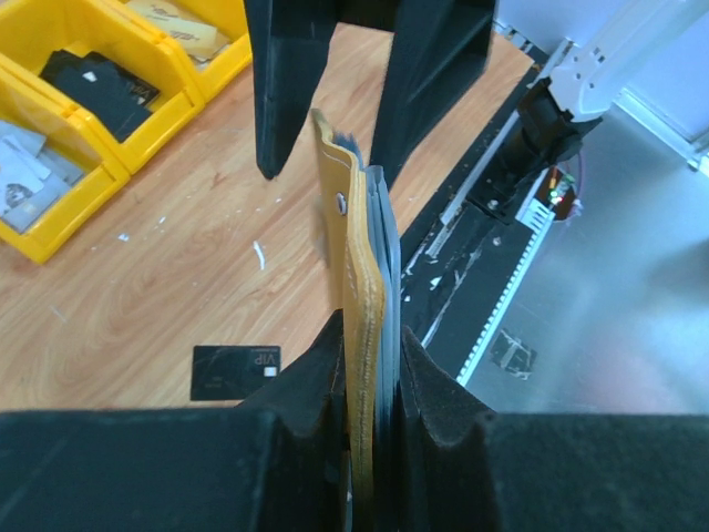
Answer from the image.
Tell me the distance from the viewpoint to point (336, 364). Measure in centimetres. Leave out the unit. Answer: 10.6
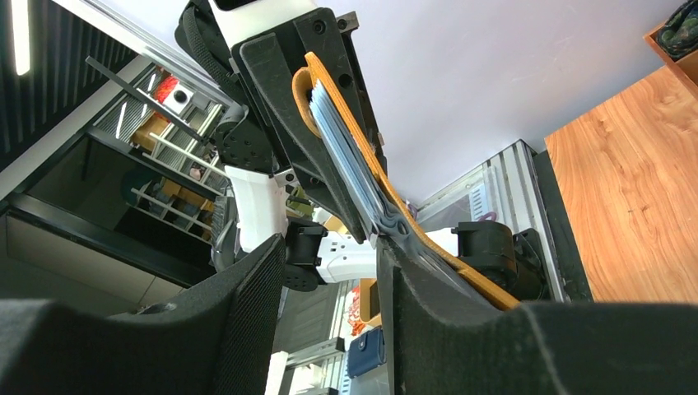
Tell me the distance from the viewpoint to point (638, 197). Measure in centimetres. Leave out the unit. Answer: 44.8
